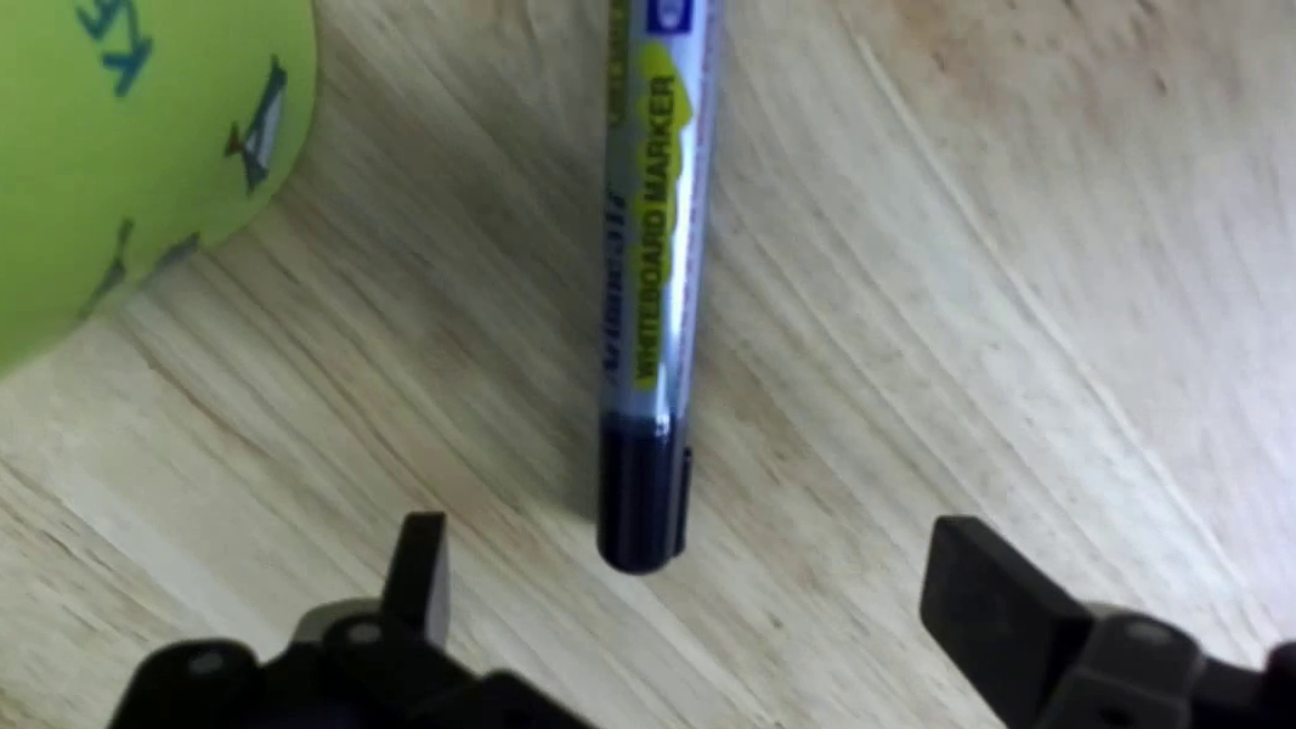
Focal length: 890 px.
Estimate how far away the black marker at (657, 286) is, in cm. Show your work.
True size ≈ 1.7 cm
Edges: (605, 284), (699, 288)
Size in the image = √((699 − 605)² + (288 − 284)²) = 94 px
Depth = focal length × true size ÷ size in the image = 890 × 1.7 ÷ 94 = 16.1 cm
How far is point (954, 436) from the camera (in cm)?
18.3
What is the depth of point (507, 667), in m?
0.23
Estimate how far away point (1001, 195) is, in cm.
16.0
